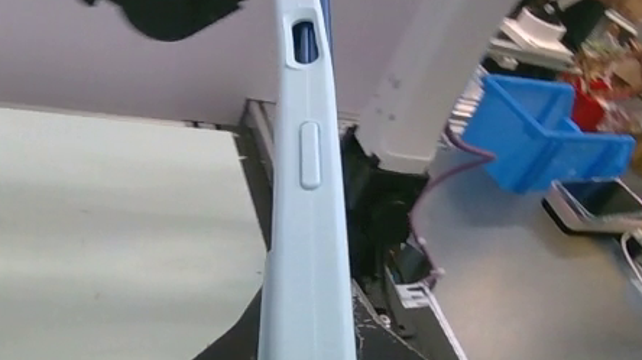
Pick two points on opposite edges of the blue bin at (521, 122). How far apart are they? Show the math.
Physical size ≈ 25.3 cm
Edges: (467, 127), (632, 150)
Apparent size = sqrt((632 - 467)^2 + (150 - 127)^2) = 167 px
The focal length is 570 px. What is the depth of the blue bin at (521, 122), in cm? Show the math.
Depth = focal length * physical size / apparent size = 570 * 25.3 / 167 = 86.4 cm
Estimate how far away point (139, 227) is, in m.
0.551
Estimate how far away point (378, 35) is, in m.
0.780
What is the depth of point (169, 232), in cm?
56.1
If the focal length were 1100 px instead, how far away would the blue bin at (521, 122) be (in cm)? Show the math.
Depth = focal length * physical size / apparent size = 1100 * 25.3 / 167 = 166.6 cm
